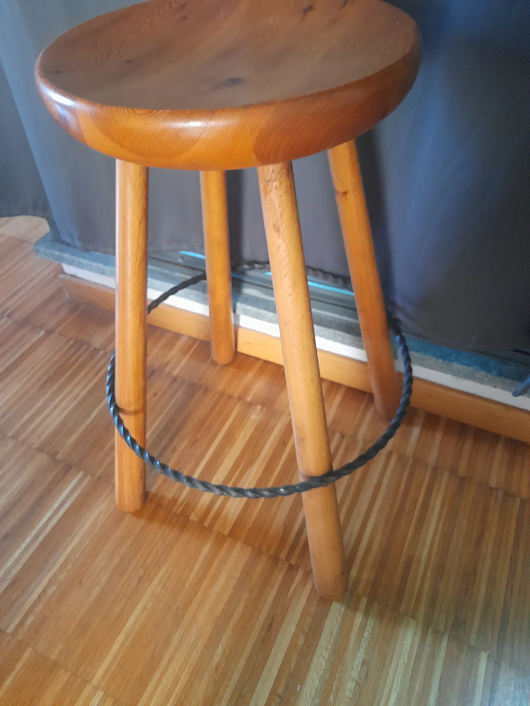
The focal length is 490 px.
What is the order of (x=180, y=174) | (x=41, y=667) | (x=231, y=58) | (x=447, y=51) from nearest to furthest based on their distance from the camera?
1. (x=231, y=58)
2. (x=447, y=51)
3. (x=41, y=667)
4. (x=180, y=174)

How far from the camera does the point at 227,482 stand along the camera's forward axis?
0.73 metres

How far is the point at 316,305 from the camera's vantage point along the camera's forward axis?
2.55ft

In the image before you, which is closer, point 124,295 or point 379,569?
point 124,295

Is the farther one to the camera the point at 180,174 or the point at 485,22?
the point at 180,174

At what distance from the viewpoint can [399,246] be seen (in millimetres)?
647

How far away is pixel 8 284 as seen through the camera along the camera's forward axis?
1089 mm

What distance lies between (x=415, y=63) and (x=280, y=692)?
2.07ft

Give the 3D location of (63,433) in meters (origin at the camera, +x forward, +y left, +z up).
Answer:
(0.80, 0.33, -0.13)

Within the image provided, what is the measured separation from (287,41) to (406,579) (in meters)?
0.61

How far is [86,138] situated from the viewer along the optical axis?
0.35m

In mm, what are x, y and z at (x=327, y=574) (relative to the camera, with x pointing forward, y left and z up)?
(581, -75, -264)

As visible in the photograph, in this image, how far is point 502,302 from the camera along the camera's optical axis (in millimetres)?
618

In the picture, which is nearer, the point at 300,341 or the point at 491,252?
the point at 300,341

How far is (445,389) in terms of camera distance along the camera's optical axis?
2.44ft

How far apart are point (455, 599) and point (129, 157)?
0.61 metres

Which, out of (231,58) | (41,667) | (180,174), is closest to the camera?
(231,58)

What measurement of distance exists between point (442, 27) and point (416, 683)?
0.69m

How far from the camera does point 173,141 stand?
316 mm

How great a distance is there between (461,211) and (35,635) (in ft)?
2.39

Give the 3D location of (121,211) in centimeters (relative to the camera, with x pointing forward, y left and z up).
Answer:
(47, 14, 14)

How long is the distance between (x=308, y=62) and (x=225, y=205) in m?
0.30

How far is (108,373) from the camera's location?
651 millimetres
